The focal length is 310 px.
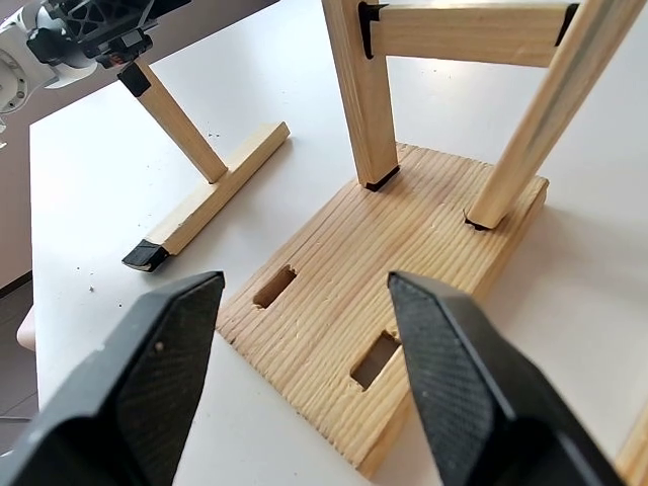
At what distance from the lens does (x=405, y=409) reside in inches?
6.31

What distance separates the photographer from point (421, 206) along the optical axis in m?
0.225

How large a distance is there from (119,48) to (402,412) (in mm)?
299

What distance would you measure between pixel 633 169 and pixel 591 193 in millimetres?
40

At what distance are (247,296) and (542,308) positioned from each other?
18.7cm

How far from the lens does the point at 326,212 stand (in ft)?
0.810

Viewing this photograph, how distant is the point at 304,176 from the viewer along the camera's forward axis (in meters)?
0.319

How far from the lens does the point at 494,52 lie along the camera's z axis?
0.492 ft

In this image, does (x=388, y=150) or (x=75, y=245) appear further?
(x=75, y=245)

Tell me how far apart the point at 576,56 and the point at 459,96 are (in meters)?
0.240

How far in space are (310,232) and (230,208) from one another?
0.399 ft

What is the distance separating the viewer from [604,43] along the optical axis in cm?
11.3

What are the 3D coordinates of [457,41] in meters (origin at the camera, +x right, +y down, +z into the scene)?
(0.072, -0.113, 0.158)

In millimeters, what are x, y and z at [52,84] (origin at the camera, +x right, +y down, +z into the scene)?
(-229, -153, 262)

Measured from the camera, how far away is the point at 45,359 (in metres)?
0.259

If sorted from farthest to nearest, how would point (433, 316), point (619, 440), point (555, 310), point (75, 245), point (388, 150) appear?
point (75, 245) → point (388, 150) → point (555, 310) → point (619, 440) → point (433, 316)

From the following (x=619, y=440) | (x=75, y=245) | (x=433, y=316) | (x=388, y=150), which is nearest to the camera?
(x=433, y=316)

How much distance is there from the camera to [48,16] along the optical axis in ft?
0.719

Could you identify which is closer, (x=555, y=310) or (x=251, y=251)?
(x=555, y=310)

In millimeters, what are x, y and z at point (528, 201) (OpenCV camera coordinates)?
(141, -39, 205)

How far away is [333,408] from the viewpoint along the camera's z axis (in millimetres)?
161

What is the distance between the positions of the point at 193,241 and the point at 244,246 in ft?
0.195

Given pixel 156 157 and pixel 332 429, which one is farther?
pixel 156 157
